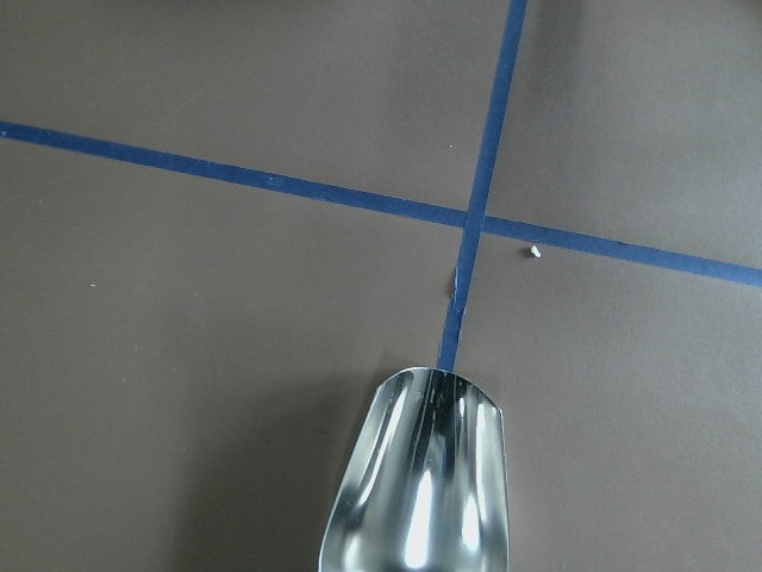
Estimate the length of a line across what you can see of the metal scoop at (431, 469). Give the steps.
Physical span: about 8.7 cm
Edges: (347, 469), (504, 469)
Span in pixels = 504 - 347 = 157 px
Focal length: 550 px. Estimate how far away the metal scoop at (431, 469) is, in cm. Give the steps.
Distance from the camera = focal length * physical span / span in pixels = 550 * 8.7 / 157 = 30.5 cm
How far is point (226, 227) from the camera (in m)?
0.33
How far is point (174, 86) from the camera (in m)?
0.33
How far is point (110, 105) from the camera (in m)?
0.33
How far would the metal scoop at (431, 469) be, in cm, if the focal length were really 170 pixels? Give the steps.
Distance from the camera = focal length * physical span / span in pixels = 170 * 8.7 / 157 = 9.4 cm
